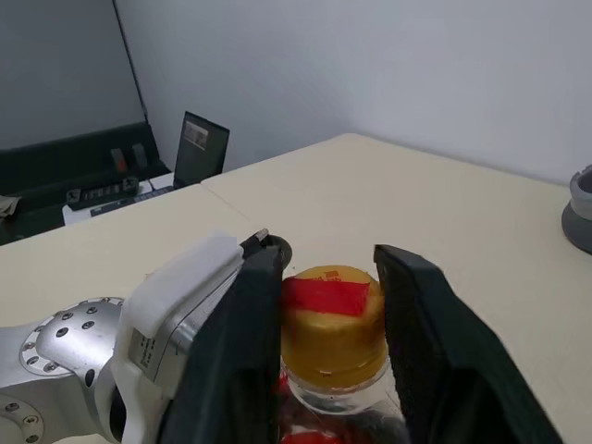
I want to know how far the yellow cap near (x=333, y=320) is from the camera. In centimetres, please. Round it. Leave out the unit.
8

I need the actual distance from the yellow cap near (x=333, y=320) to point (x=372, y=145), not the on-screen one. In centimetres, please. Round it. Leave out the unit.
75

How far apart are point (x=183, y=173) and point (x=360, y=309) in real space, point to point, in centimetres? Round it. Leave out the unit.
99

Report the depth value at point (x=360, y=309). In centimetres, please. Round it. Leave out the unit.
9

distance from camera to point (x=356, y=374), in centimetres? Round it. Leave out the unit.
9

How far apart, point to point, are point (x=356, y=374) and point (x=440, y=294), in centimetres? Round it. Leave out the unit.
3

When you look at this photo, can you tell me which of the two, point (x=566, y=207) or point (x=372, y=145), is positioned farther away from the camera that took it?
point (x=372, y=145)

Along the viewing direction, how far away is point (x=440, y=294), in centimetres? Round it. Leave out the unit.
7

